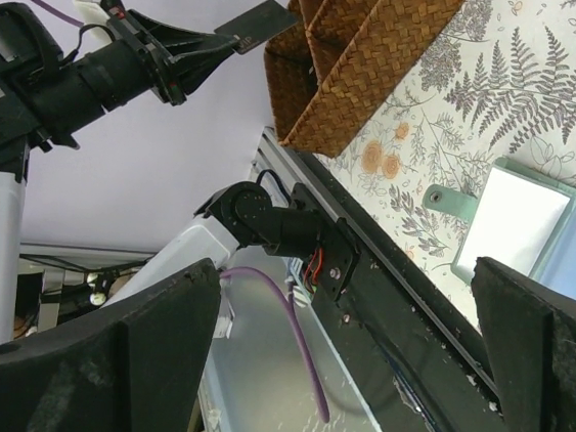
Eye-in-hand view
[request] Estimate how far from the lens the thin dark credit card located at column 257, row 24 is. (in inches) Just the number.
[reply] 20.2
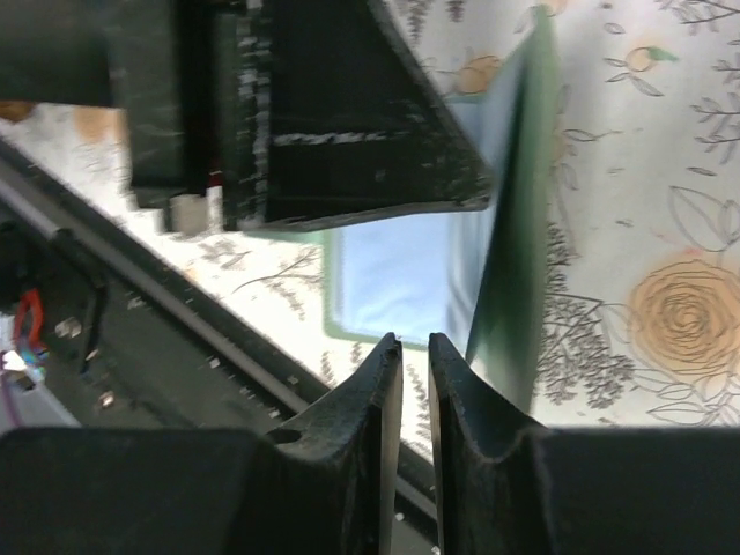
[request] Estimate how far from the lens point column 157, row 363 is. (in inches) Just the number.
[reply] 12.6
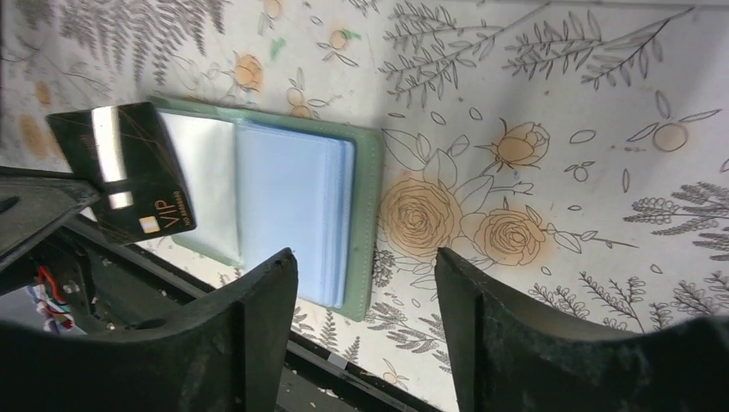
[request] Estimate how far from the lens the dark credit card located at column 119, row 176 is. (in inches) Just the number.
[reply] 8.5
